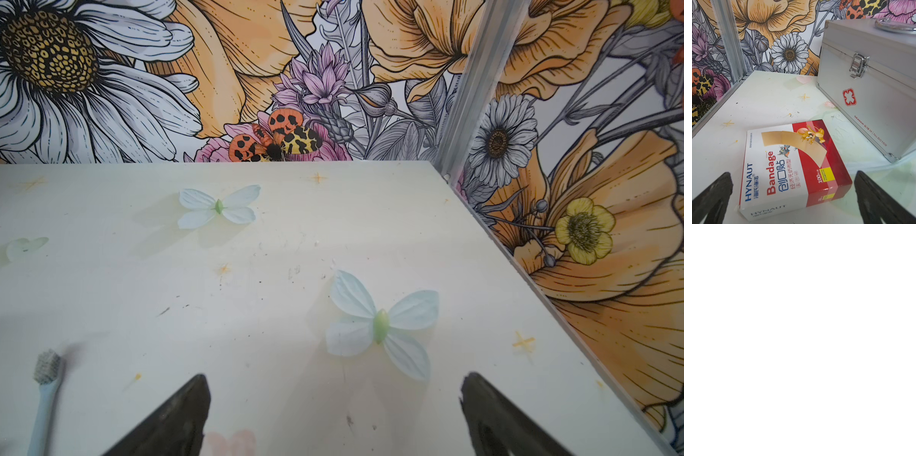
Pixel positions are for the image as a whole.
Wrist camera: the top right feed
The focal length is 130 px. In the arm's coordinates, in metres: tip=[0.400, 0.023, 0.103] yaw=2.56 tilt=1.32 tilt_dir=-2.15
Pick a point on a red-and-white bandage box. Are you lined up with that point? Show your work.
Red-and-white bandage box: at (793, 166)
Where the gripper would land if lowered vertically: (793, 210)
Error right in the image: about 0.000 m
Error up in the image: about 0.037 m
Image right, in the arm's axes = (cos(yaw), sin(yaw)) = (cos(2.56), sin(2.56)) = (-0.836, 0.549)
Image up, in the arm's axes = (-sin(yaw), cos(yaw)) = (-0.549, -0.836)
Move = error right * image right + error up * image up = 0.000 * (-0.836, 0.549) + 0.037 * (-0.549, -0.836) = (-0.020, -0.031) m
New position = tip + move = (0.400, 0.023) + (-0.020, -0.031) = (0.380, -0.008) m
Distance to move = sqrt((-0.020)^2 + (-0.031)^2) = 0.037 m
Lined up (within 0.02 m)? 0.037 >= 0.02, so no
